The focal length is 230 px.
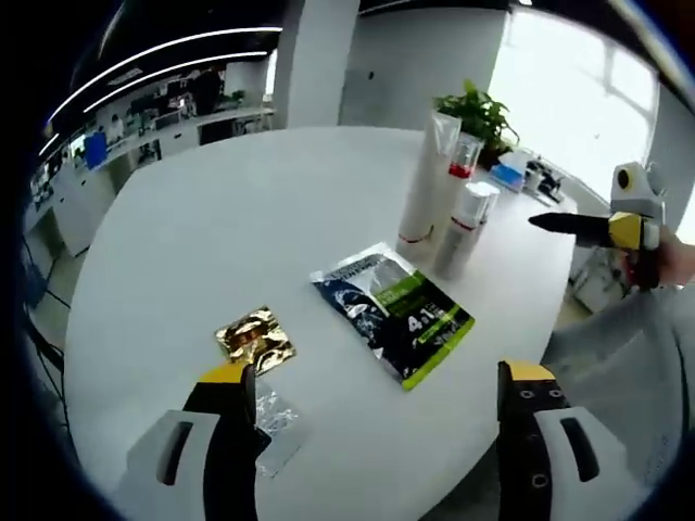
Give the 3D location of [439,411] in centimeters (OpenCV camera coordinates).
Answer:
(5.9, 12.4, 16.4)

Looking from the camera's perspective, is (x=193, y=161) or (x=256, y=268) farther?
(x=193, y=161)

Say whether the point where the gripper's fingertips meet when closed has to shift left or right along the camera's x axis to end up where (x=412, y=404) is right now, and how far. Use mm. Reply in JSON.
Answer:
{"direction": "right", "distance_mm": 37}

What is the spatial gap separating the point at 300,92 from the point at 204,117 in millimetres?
1210

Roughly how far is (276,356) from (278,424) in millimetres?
62

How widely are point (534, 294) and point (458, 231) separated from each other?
0.626 ft

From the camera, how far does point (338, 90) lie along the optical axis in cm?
219.9

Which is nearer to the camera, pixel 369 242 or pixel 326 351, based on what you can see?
pixel 326 351

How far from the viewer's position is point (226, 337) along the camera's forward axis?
0.180 metres

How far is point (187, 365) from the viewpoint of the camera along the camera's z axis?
5.81 inches

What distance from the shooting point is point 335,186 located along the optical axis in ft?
1.448

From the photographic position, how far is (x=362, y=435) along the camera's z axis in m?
0.143

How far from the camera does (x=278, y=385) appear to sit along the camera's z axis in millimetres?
161

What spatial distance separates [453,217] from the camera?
23.7cm

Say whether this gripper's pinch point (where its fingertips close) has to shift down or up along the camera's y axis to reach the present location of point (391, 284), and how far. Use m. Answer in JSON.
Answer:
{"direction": "up", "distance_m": 0.031}

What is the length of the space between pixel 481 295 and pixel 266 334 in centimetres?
25.7

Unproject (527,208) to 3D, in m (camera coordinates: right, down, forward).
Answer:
(0.502, -0.189, 0.597)

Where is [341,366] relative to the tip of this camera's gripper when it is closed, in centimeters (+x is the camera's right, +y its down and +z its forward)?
(-2.3, 3.5, 6.2)

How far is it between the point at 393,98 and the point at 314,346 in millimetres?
3052

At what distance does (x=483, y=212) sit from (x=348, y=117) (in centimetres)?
344.4

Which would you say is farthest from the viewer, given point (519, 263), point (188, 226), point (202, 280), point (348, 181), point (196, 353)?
point (348, 181)

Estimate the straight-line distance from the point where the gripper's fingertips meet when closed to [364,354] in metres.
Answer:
0.078

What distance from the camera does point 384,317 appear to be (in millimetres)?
226

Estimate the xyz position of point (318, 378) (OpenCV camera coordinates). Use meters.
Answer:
(-0.044, 0.092, 0.174)

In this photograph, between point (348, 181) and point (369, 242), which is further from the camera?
point (348, 181)

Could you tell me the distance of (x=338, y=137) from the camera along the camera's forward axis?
31.96 inches

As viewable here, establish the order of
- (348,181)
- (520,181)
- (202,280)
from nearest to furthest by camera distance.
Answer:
1. (202,280)
2. (348,181)
3. (520,181)
